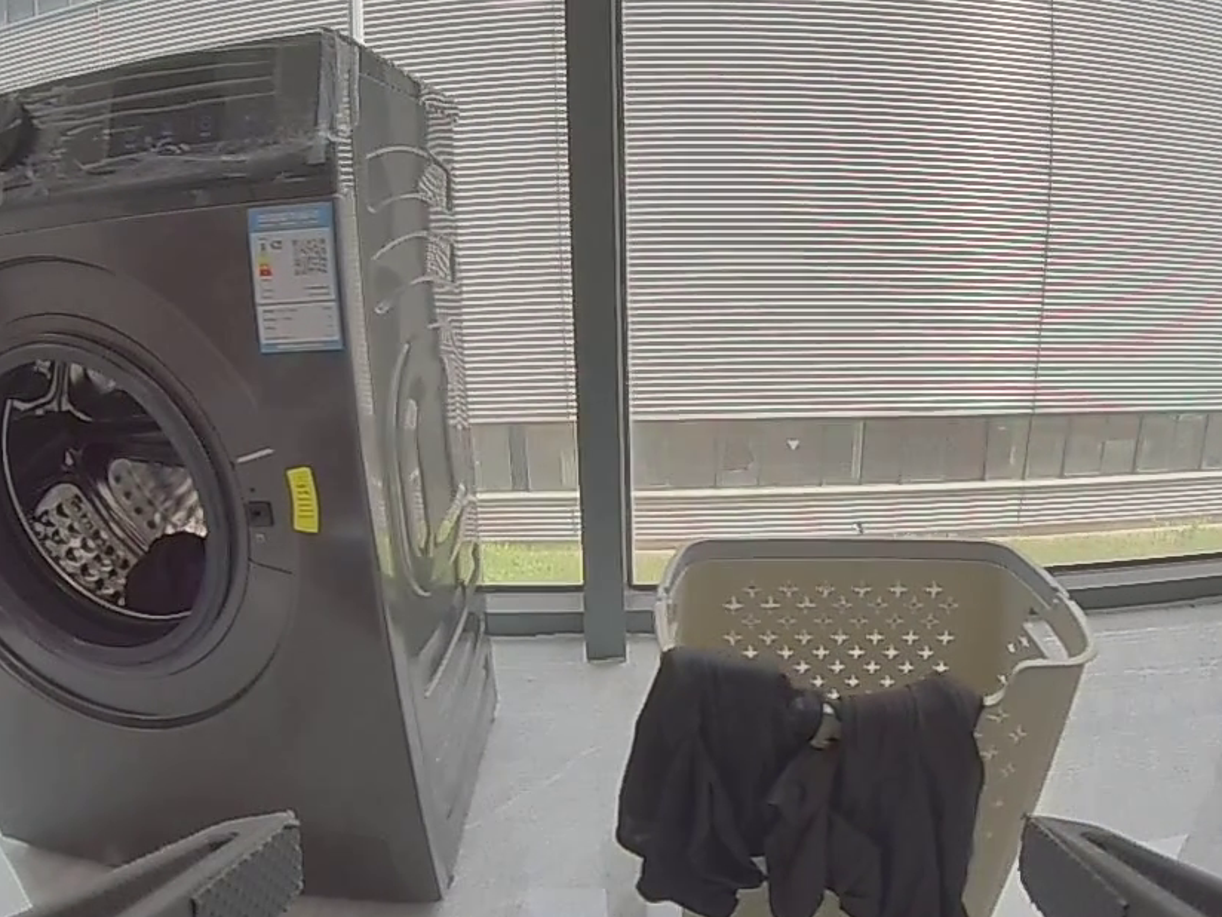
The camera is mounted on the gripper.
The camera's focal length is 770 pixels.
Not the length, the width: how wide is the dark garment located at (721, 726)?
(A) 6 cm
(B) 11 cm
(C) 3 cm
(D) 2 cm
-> B
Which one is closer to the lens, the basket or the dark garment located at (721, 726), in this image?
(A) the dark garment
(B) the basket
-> A
